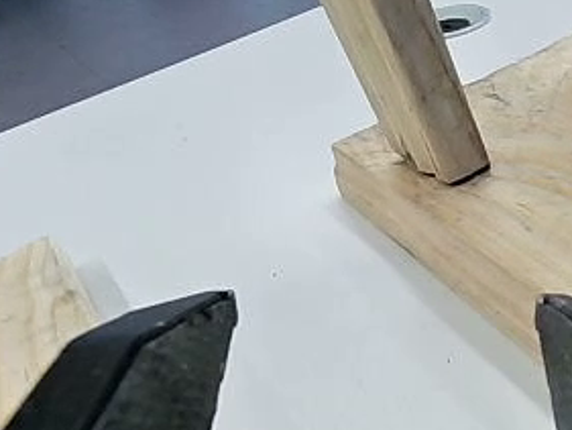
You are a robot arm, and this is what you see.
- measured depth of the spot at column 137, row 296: 0.250 metres
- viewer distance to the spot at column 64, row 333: 0.209 metres
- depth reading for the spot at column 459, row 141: 0.196 metres
